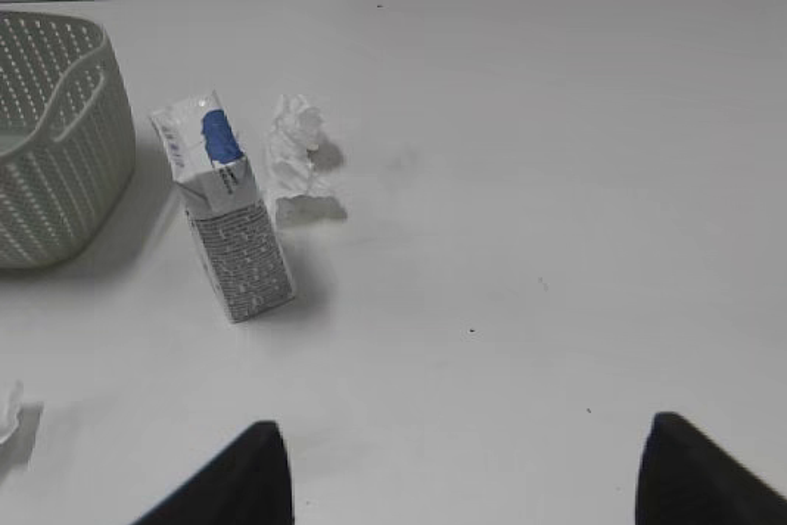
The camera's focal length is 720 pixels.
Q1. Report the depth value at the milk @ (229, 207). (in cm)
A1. 34.7 centimetres

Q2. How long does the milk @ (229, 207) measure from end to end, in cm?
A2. 11.5 centimetres

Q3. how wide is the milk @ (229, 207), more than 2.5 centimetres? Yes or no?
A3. yes

